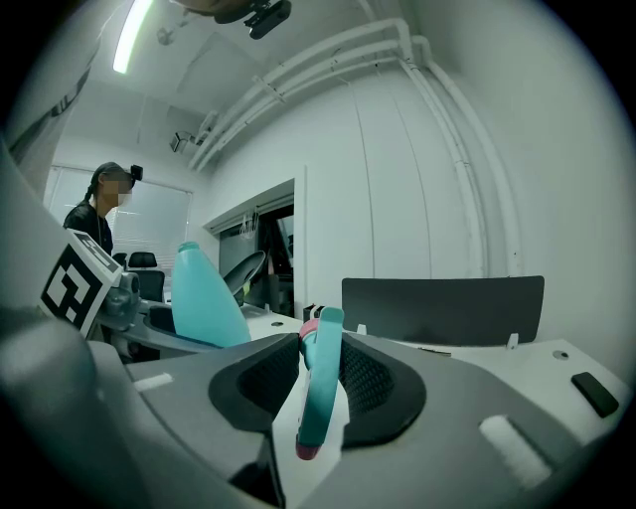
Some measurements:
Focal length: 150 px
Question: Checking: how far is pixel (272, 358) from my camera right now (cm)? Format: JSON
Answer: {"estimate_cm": 7.3}

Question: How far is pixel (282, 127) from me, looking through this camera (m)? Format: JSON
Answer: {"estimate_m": 1.262}

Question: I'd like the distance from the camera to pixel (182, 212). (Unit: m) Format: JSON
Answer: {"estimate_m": 1.922}

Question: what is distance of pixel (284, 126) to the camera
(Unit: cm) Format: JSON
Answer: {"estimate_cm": 124.7}

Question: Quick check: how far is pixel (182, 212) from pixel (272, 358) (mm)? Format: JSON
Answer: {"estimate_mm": 3003}

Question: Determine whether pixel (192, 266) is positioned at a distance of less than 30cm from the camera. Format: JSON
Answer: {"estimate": true}

